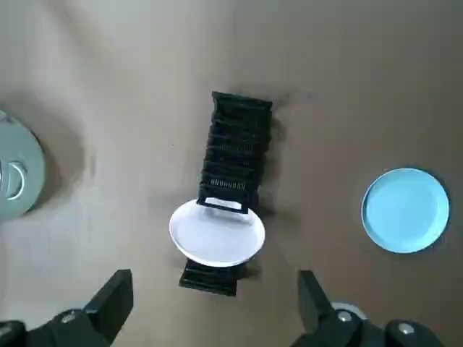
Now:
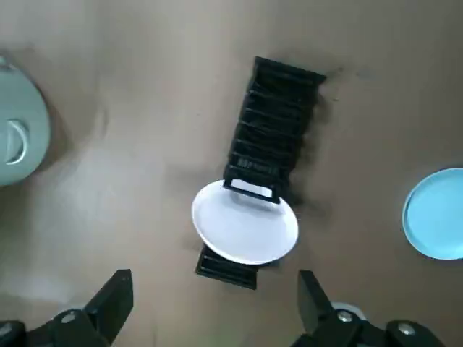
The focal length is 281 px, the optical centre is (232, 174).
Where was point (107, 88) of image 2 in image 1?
[93, 129]
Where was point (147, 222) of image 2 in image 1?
[134, 245]
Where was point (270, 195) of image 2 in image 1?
[240, 208]
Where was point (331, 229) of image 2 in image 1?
[301, 235]
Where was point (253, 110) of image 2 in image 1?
[218, 135]
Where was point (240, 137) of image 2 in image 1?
[209, 159]
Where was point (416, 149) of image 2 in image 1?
[363, 156]
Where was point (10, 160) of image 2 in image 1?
[10, 195]
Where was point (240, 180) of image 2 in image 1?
[213, 197]
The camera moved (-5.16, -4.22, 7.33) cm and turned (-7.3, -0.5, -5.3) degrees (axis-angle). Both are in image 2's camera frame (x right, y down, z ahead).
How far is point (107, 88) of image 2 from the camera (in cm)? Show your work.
In image 1: (93, 129)
Lens distortion: small
With the camera's turn undone = (93, 129) rotated by (7.3, 0.5, 5.3) degrees = (98, 79)
Disparity in x = 98 - 107 = -9 px, too small to triangulate
Depth ~ 54.3 cm
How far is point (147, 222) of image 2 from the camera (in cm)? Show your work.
In image 1: (134, 245)
Lens distortion: small
With the camera's turn undone = (134, 245) rotated by (7.3, 0.5, 5.3) degrees = (134, 199)
Disparity in y = 199 - 222 = -23 px
Pixels from centre = 199 - 174 = 25 px
Depth = (focal length * move down - pixels from centre * move ahead) / disparity = (281 * (-4.22) - 25 * 7.33) / (-23) = (-1185.82 - 183.25) / (-23) = -1369.07 / (-23) = 59.5 cm
